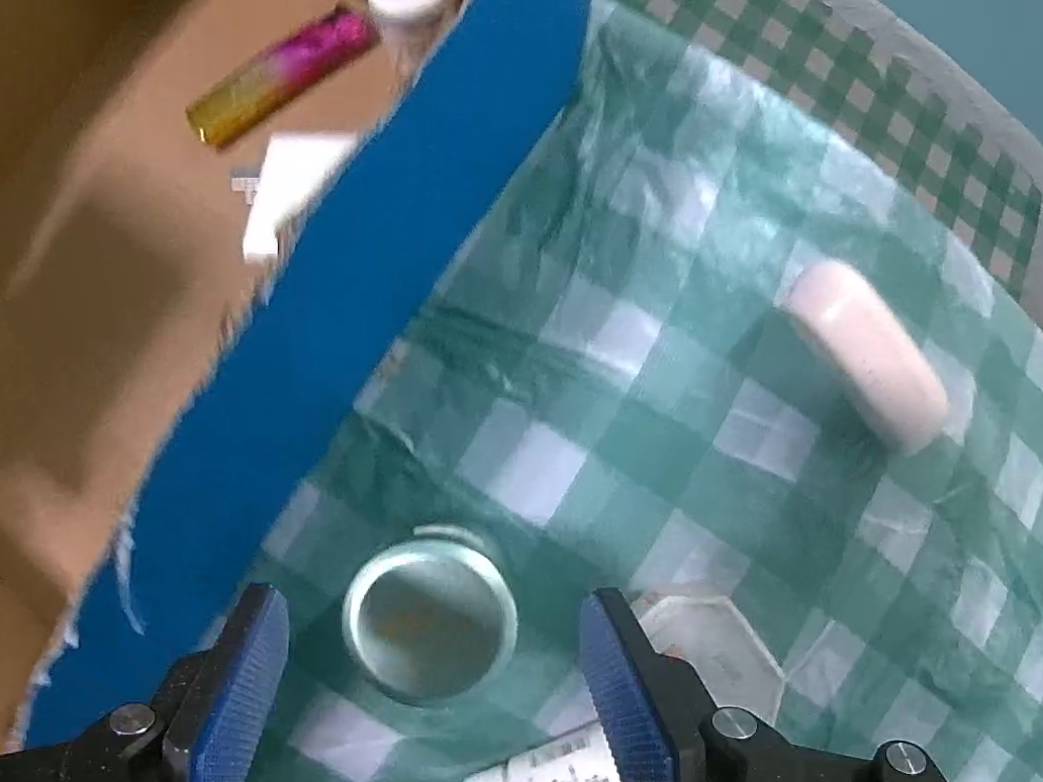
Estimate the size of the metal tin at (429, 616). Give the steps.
Physical size ≈ 4.0 cm
Opposite edges: (386, 549), (475, 685)
Apparent size = √((475 - 386)² + (685 - 549)²) = 163 px
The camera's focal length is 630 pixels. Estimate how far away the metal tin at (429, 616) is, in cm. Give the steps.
Distance from the camera = focal length × physical size / apparent size = 630 × 4.0 / 163 = 15.5 cm
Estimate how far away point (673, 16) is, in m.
0.514
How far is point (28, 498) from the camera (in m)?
0.225
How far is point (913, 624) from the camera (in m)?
0.184
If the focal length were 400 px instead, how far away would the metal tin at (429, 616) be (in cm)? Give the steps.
Distance from the camera = focal length × physical size / apparent size = 400 × 4.0 / 163 = 9.8 cm
